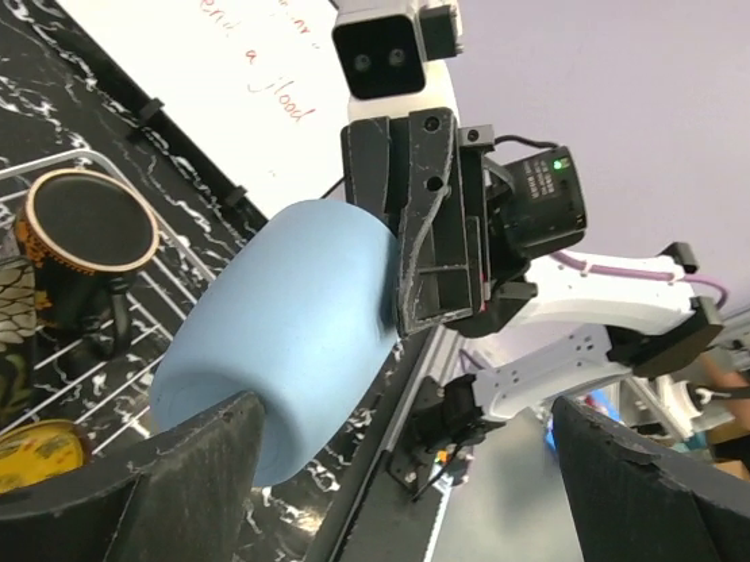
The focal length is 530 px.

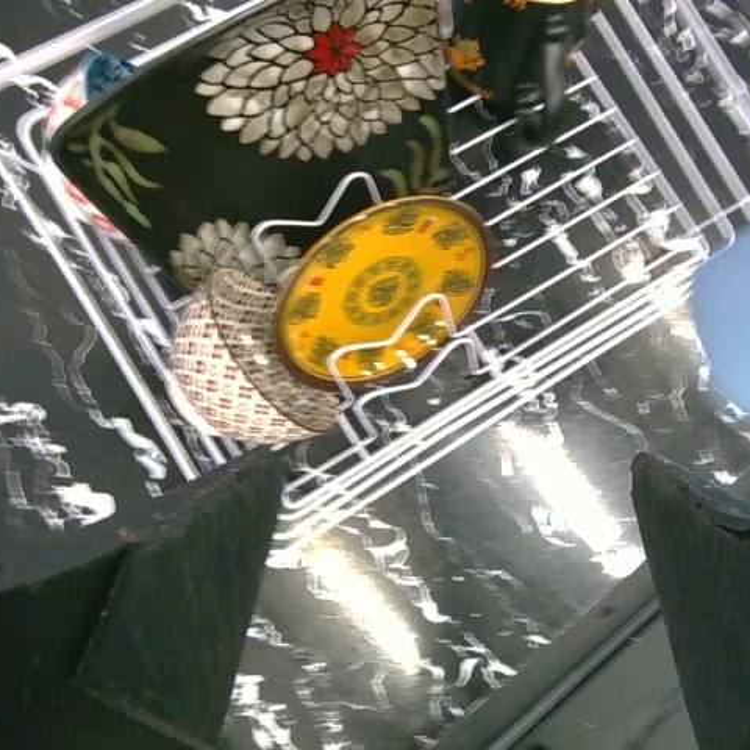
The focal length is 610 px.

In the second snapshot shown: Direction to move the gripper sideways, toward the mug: right.
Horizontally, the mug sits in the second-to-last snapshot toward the left.
